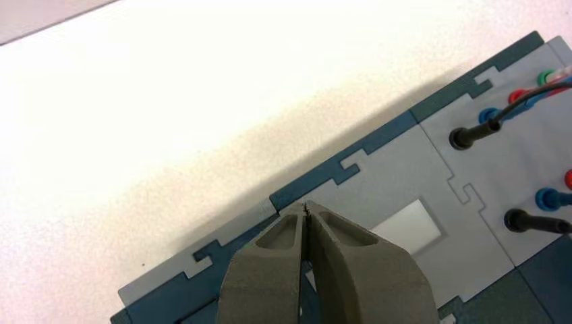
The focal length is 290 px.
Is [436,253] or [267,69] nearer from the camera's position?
[436,253]

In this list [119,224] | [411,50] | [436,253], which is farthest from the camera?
[411,50]

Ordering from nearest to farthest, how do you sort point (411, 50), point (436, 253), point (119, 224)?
point (436, 253) → point (119, 224) → point (411, 50)

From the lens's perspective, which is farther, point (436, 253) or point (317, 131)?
point (317, 131)

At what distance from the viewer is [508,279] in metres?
0.17

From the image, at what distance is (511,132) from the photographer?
0.17m

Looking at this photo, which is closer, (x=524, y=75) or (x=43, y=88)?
(x=524, y=75)

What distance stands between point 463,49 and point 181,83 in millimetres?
265

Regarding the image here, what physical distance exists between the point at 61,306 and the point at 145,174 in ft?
0.42

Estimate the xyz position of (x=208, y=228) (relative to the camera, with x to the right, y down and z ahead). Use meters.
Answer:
(-0.067, 0.055, 0.252)

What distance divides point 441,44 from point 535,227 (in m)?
0.19

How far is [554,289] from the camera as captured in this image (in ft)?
0.54

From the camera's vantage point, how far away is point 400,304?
2.73 inches

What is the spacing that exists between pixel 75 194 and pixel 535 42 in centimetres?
36.4

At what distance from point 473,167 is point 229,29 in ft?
0.76

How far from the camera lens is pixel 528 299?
6.47 inches

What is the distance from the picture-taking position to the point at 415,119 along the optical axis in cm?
17.6

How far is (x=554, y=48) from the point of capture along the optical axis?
0.18 meters

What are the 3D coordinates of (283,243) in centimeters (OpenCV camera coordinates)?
(-0.1, 2.5, 9.2)

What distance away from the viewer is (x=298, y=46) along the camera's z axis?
0.27 metres

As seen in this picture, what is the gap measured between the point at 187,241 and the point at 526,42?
284 mm

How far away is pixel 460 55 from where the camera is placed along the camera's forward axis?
272 millimetres

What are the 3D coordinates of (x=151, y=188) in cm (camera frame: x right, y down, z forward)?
(-11.7, 2.1, 25.5)
